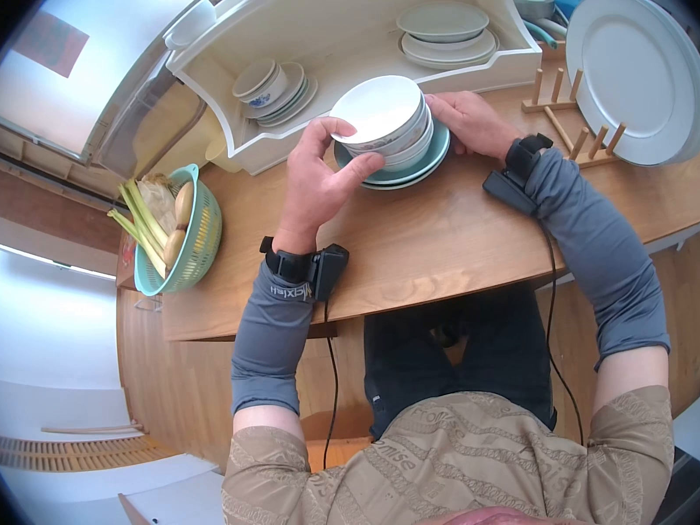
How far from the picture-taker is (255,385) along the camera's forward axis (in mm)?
311

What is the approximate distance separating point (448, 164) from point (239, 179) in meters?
0.412

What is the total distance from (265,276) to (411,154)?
222 mm

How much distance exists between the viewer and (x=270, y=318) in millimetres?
320

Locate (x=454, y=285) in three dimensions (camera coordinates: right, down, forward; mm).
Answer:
(124, 27, 303)

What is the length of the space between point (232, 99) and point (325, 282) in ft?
1.563

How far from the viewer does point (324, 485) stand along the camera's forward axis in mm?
203

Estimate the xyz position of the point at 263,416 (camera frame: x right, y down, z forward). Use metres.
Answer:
(-0.107, 0.186, 0.276)

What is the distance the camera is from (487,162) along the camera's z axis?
1.033 ft

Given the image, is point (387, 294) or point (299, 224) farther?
point (387, 294)

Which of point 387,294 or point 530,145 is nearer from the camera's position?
point 530,145

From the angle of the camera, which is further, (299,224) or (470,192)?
(470,192)

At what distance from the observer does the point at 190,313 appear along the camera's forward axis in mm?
489

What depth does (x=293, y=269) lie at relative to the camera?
305mm

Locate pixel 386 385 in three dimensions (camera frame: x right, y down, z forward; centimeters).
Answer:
(7.5, 26.0, 52.2)

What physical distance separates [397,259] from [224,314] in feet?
1.057

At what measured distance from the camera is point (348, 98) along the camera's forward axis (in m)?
0.280

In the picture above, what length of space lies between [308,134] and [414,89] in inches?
4.89

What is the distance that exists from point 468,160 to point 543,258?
16.7 cm

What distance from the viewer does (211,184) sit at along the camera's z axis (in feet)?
1.843

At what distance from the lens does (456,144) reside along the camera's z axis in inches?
12.39
